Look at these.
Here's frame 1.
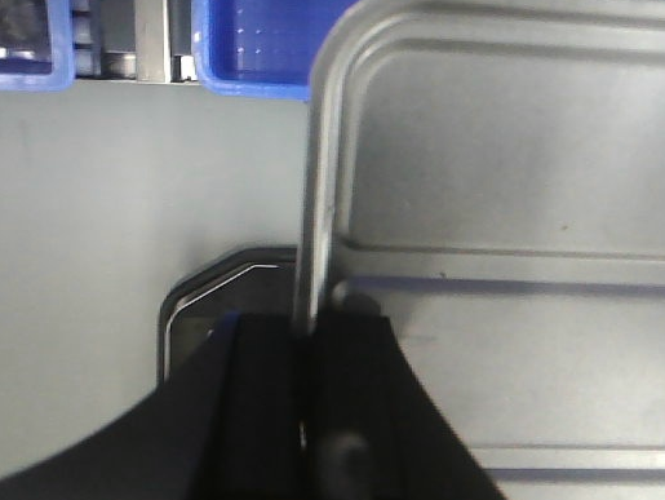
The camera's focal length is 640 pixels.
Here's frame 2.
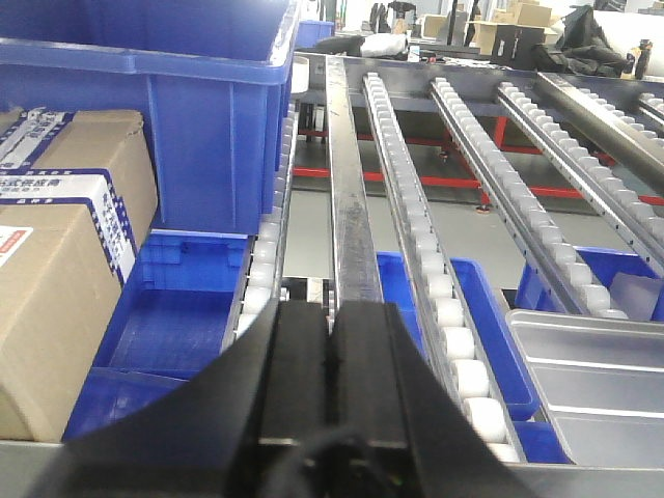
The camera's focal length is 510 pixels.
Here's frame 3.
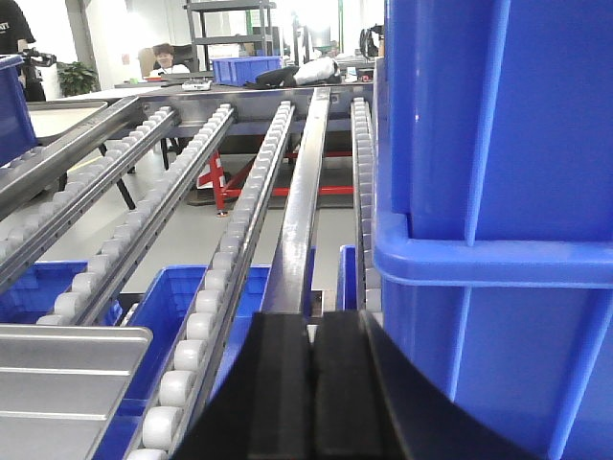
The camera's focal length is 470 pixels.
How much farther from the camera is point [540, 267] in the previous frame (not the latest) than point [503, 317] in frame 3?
32.6 cm
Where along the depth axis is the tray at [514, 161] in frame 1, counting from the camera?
11.2 cm
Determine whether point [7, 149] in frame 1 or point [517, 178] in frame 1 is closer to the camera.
point [517, 178] in frame 1
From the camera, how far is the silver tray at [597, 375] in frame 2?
39.3 cm
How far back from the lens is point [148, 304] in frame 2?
107.3 cm
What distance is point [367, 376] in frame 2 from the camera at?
8.8 cm
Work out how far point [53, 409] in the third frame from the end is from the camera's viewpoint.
105.1 cm
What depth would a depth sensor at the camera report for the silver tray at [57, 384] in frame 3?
36.1 cm
